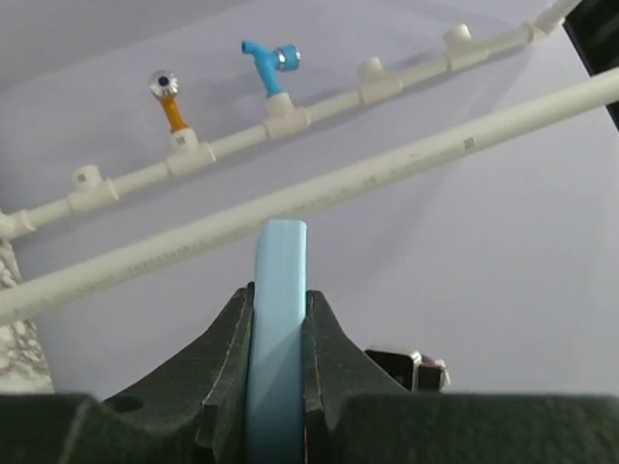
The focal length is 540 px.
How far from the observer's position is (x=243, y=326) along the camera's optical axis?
11.2 cm

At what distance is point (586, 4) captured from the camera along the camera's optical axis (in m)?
2.493

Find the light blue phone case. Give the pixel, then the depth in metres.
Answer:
(280, 261), 0.133 metres

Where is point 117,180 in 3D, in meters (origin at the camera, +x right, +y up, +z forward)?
(-0.274, 0.073, 0.769)

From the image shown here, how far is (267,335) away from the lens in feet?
0.372

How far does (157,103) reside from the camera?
86.4 centimetres

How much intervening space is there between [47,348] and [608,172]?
0.892 m

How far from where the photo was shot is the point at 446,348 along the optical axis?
0.797 metres

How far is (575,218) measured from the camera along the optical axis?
82.4cm

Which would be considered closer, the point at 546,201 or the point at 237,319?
the point at 237,319

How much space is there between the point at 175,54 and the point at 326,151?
297mm

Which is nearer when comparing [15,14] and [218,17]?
[15,14]

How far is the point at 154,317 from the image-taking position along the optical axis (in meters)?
0.808

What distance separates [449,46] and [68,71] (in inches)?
23.87

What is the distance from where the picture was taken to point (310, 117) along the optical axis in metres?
0.795

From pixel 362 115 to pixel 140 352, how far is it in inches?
19.39

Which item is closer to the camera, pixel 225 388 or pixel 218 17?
pixel 225 388

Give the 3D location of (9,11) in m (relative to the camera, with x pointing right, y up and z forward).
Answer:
(-0.401, 0.294, 0.715)
